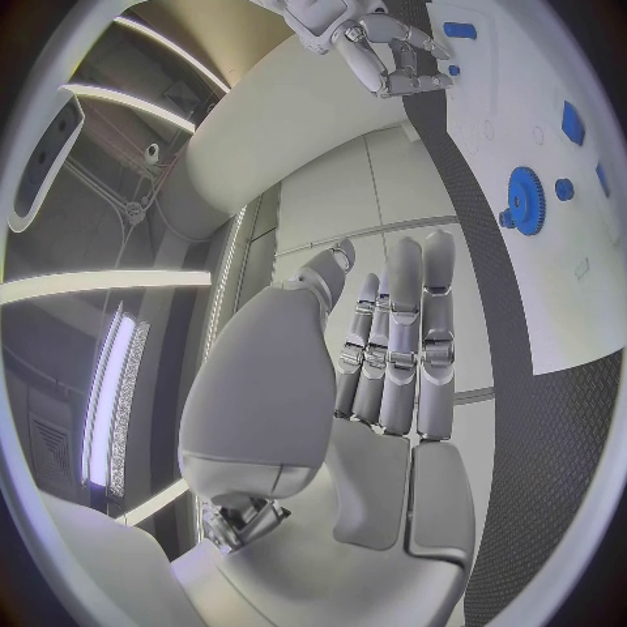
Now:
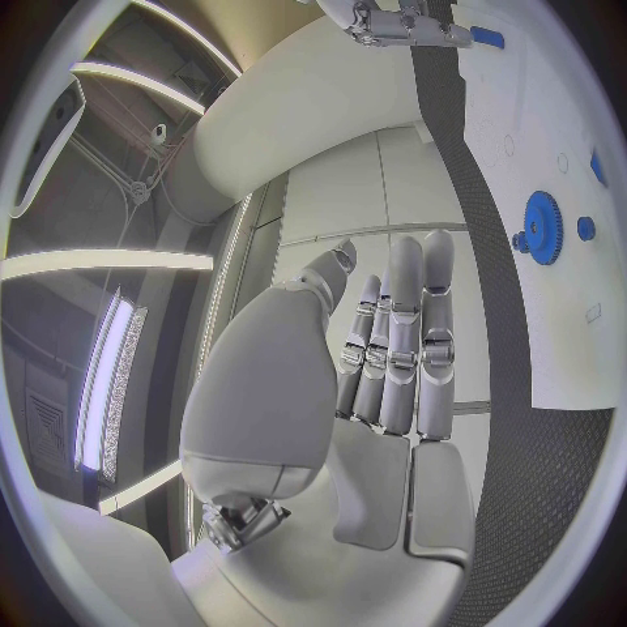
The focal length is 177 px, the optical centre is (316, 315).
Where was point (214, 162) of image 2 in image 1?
[208, 178]
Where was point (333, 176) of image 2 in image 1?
[325, 183]
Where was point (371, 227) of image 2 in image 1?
[365, 229]
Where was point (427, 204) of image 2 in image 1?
[418, 201]
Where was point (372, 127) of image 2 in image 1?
[360, 131]
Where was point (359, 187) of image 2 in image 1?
[351, 191]
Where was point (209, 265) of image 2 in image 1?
[207, 280]
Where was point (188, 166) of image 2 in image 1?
[182, 184]
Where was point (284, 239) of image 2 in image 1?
[279, 249]
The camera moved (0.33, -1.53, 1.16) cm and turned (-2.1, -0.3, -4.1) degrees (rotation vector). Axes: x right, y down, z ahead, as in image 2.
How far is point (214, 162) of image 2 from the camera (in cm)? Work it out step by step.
Same point in image 1: (208, 178)
Lens distortion: too large to triangulate
Depth: about 110.8 cm
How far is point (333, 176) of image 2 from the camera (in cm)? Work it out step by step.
Same point in image 1: (325, 183)
Lens distortion: too large to triangulate
Depth: about 129.9 cm
